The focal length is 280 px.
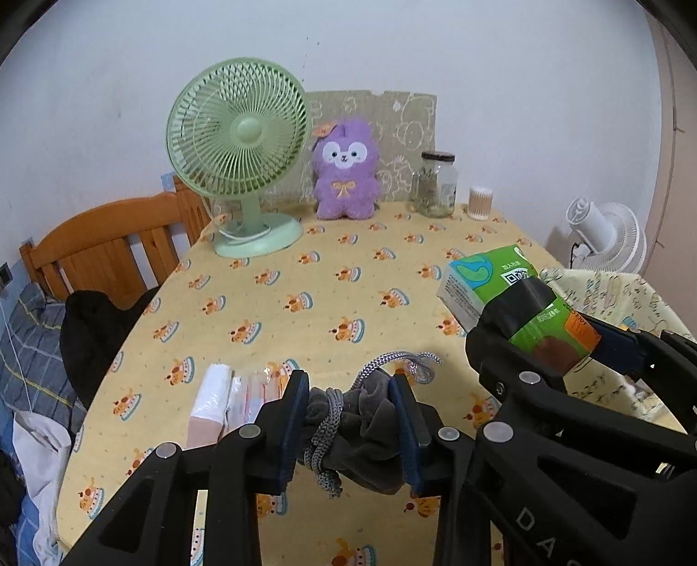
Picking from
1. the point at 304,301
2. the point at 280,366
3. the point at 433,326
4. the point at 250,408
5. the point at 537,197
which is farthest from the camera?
the point at 537,197

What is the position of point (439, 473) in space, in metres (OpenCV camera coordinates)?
(0.024, 0.049, 0.059)

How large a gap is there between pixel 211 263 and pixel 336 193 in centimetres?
27.4

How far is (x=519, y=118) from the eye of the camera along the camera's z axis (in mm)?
551

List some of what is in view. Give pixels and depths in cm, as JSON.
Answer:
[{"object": "grey drawstring pouch", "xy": [350, 421], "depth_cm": 10.1}]

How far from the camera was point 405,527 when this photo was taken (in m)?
0.132

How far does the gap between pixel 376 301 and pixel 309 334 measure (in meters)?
0.094

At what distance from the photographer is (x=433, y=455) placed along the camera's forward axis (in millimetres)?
66

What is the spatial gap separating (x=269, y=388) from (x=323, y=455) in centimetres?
15.6

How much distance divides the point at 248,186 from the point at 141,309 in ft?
1.983

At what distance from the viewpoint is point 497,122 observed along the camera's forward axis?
563 millimetres

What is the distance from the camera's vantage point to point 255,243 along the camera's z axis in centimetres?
46.5

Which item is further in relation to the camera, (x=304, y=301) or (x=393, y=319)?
(x=304, y=301)

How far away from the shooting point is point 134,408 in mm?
205

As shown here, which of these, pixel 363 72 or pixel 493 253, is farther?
pixel 363 72

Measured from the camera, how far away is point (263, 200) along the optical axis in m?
0.652

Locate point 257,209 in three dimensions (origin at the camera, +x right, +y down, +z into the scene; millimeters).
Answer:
(-166, -136, 489)

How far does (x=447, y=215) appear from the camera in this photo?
23.19 inches
